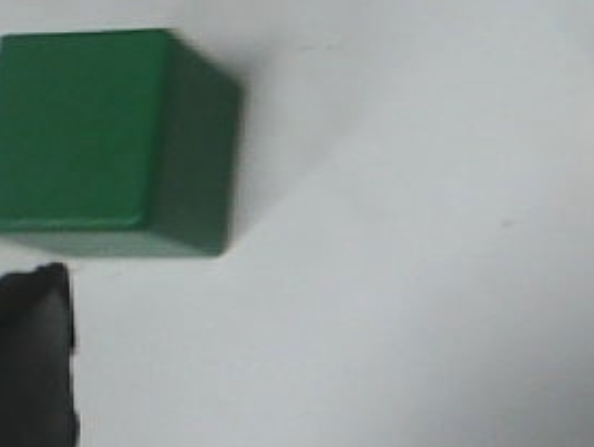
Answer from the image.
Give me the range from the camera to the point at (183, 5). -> 0.314 m.
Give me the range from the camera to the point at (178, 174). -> 0.265 m.
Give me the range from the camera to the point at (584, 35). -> 0.272 m.
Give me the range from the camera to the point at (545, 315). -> 0.263 m.
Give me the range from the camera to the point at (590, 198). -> 0.265 m.
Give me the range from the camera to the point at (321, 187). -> 0.289 m.
